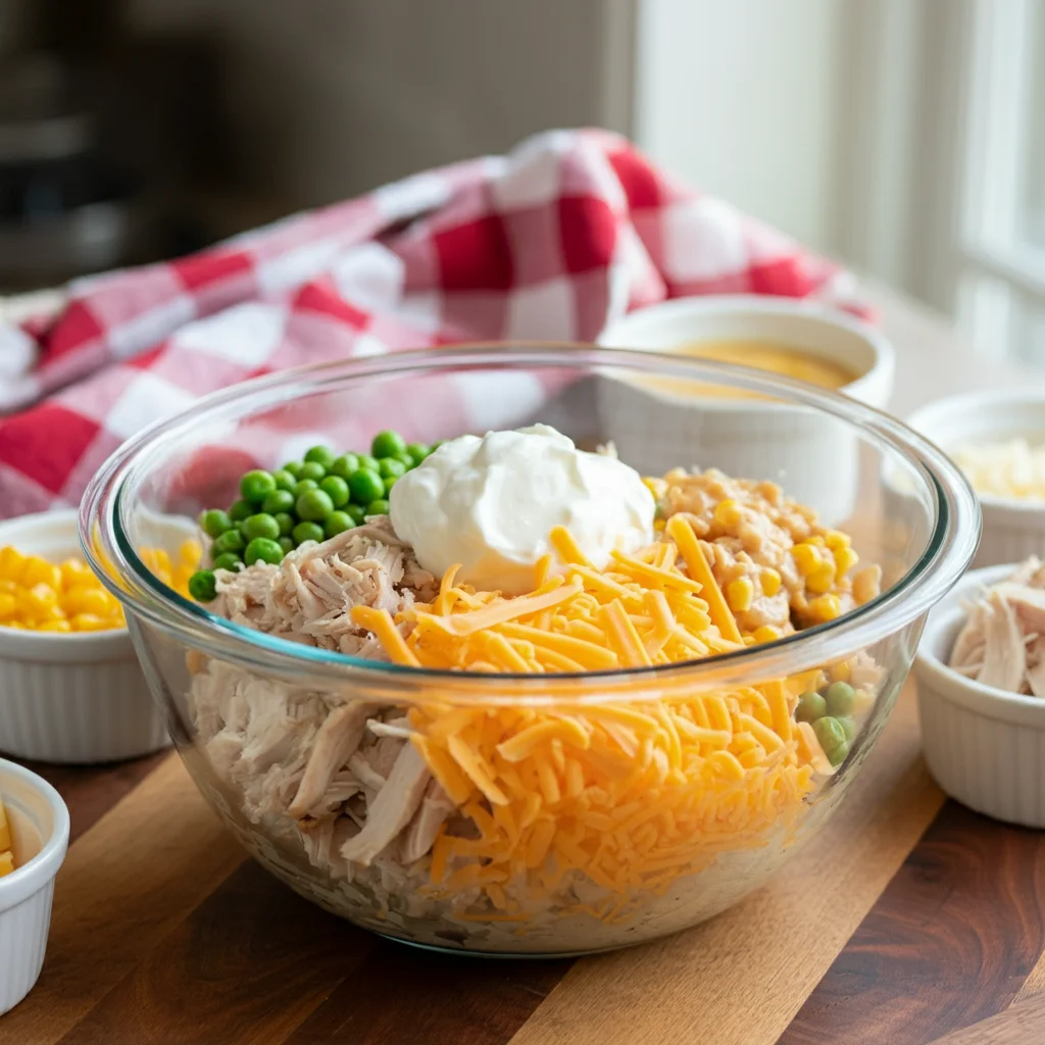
How far is the glass mixing bowl located at (569, 802) from where the picture was taken?
A: 56.6 cm
B: 122.3 cm
A
Which has more distance from the camera: the white ramekin located at (748, 423) or the spot at pixel (468, 700)?
A: the spot at pixel (468, 700)
B: the white ramekin located at (748, 423)
B
Give me the range from the camera to the spot at pixel (332, 842).
A: 100.0 cm
B: 59.9 cm
B
